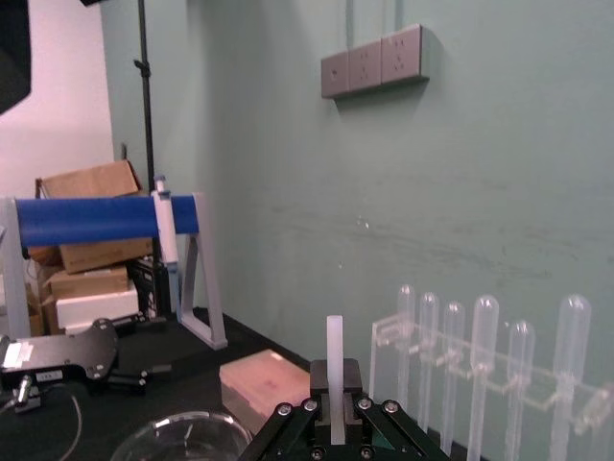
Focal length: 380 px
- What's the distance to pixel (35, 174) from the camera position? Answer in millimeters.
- About 2150 millimeters.
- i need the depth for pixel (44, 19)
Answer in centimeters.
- Approximately 209.1 centimeters.
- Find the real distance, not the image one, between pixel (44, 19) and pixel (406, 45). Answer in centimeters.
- About 233.6 centimeters.
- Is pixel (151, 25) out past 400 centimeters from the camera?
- no
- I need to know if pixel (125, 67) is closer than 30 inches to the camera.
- no
